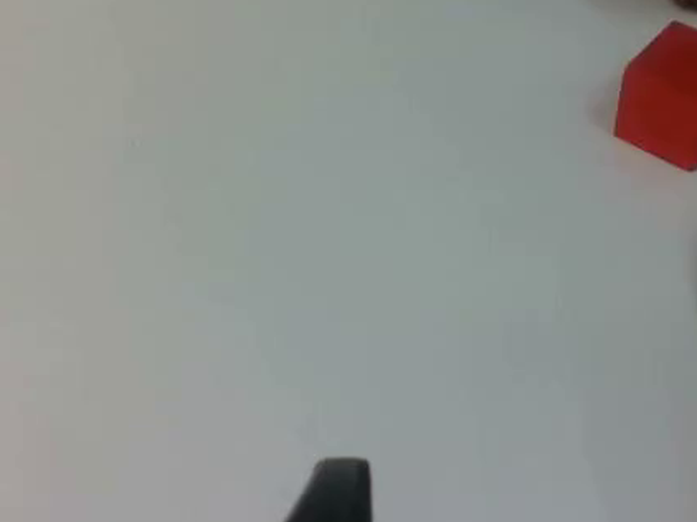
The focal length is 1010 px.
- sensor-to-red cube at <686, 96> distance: 496 mm
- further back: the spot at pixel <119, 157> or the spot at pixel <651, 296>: the spot at pixel <119, 157>
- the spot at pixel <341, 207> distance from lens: 534 mm
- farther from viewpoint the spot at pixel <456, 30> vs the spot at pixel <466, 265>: the spot at pixel <456, 30>
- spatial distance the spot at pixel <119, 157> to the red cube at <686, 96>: 305 mm
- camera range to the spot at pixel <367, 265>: 508 mm
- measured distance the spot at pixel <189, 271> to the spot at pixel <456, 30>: 233 mm
